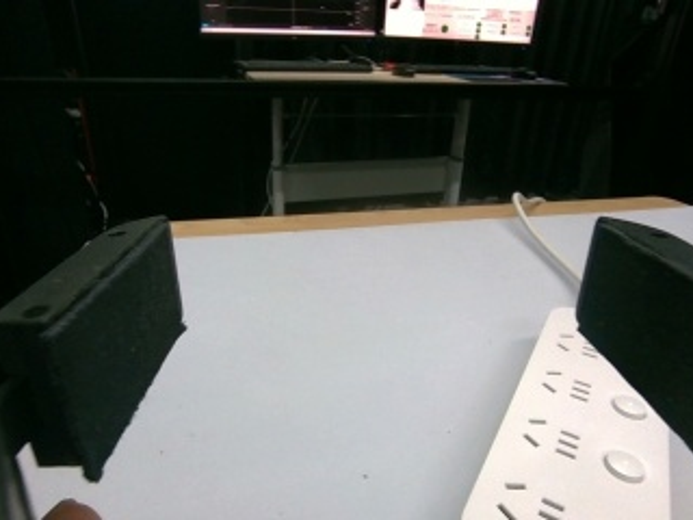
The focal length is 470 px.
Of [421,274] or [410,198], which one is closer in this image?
[421,274]

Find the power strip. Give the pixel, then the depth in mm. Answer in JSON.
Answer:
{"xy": [581, 438], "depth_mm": 209}

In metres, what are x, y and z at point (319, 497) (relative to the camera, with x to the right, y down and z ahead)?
(-0.012, 0.108, 0.212)

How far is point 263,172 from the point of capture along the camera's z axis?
210.1cm

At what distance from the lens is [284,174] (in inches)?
75.59

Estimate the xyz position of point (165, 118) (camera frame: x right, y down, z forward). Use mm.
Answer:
(-765, -600, 1983)

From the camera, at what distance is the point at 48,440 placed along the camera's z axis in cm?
6.8

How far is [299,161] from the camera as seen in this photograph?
2238 millimetres

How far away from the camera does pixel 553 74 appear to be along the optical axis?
2388 mm

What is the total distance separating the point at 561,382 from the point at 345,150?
2110mm

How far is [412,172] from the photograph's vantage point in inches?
81.21

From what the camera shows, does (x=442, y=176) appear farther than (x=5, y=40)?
Yes

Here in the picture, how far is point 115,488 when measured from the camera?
0.698ft

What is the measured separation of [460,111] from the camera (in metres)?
2.000

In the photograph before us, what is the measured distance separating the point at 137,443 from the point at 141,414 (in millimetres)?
20

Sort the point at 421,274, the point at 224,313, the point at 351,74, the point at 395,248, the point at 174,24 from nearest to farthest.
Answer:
the point at 224,313, the point at 421,274, the point at 395,248, the point at 351,74, the point at 174,24

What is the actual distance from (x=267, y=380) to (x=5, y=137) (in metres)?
1.387

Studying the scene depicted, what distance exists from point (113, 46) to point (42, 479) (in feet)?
6.704
